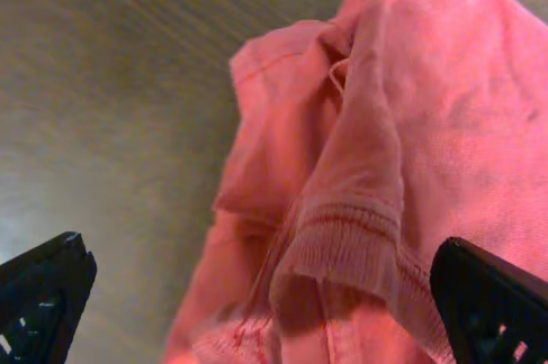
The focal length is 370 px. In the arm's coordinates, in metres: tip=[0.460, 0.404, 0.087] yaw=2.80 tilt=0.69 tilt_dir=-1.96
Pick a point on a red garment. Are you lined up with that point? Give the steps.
Red garment: at (433, 126)
Where the gripper would land if lowered vertically: (258, 288)
Gap right in the picture ≈ 0.054 m
Gap up in the picture ≈ 0.049 m
Picture right, in the arm's axes = (cos(yaw), sin(yaw)) = (cos(2.80), sin(2.80)) = (-0.942, 0.335)
Picture up, in the arm's axes = (-sin(yaw), cos(yaw)) = (-0.335, -0.942)
Move = gap right * picture right + gap up * picture up = 0.054 * (-0.942, 0.335) + 0.049 * (-0.335, -0.942) = (-0.067, -0.028) m
New position = tip + move = (0.460, 0.404) + (-0.067, -0.028) = (0.393, 0.376) m
Length of the move = sqrt((-0.067)^2 + (-0.028)^2) = 0.073 m
Lined up (within 0.02 m)? 0.073 >= 0.02, so no
